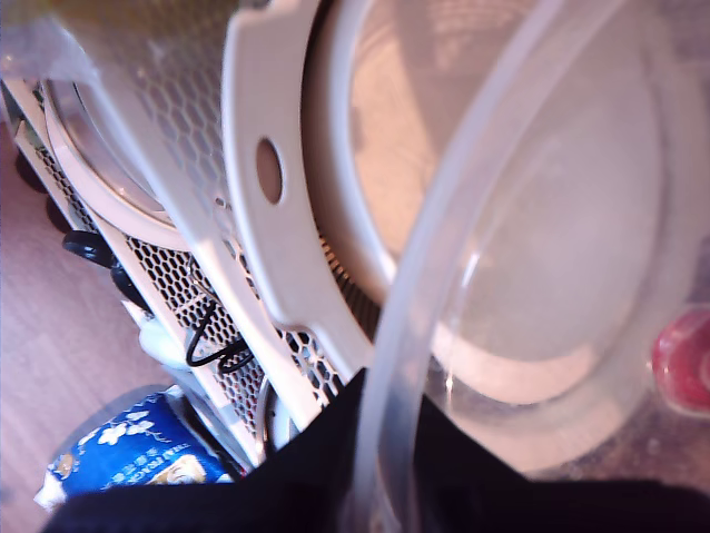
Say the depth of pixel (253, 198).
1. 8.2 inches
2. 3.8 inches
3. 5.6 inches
3
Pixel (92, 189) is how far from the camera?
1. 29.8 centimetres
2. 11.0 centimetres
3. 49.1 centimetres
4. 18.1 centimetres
3
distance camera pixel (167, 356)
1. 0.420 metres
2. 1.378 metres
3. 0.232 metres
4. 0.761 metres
4
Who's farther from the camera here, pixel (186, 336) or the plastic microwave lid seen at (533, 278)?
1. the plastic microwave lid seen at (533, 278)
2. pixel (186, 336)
2
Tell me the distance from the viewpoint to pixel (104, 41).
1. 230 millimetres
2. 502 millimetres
1
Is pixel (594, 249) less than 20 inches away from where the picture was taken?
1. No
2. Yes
2
